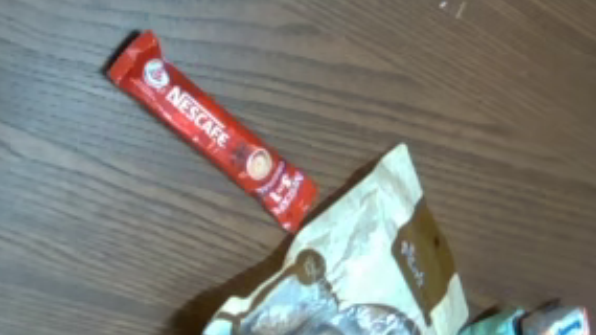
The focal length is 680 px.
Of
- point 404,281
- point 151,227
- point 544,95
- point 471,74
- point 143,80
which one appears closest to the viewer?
point 143,80

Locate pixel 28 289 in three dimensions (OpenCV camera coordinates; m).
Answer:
(-0.145, 0.066, 0.351)

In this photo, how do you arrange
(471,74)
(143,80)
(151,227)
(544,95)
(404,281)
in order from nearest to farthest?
1. (143,80)
2. (151,227)
3. (404,281)
4. (471,74)
5. (544,95)

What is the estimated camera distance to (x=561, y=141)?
566mm

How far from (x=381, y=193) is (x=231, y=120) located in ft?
0.39

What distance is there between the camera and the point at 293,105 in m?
0.43

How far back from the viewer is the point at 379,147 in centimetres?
46.7

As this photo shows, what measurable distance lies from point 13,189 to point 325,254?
7.65 inches

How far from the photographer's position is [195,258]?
0.40 m

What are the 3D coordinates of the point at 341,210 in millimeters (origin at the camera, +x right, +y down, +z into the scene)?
(27, 27, 440)

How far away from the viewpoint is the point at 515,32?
52.2 centimetres

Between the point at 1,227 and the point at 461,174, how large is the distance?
1.059ft

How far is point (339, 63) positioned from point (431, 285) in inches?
6.60

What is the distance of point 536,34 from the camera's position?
534mm

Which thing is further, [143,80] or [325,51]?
[325,51]

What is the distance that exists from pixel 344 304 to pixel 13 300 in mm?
202

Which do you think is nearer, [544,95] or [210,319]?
[210,319]

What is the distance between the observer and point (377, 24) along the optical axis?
1.486 ft

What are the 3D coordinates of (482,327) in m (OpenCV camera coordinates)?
(0.136, 0.120, 0.529)

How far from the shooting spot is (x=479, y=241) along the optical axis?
0.53 meters

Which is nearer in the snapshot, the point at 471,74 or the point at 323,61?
the point at 323,61

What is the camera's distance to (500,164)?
53.2 centimetres

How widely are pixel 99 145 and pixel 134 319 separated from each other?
0.342 ft
